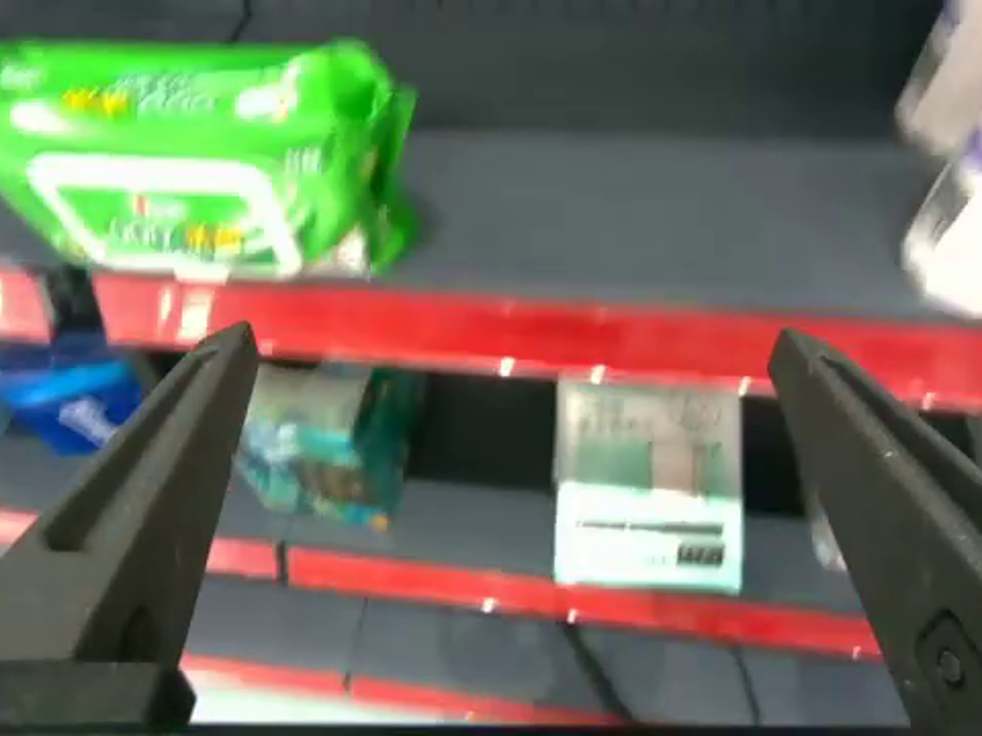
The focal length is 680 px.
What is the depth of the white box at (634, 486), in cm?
63.7
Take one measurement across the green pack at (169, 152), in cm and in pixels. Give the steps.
Actual size: about 10.8 cm
Opposite edges: (168, 270), (170, 43)
Apparent size = sqrt((170 - 168)^2 + (270 - 43)^2) = 227 px
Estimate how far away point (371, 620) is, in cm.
98.8
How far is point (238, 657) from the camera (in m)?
0.985
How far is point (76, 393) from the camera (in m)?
0.685
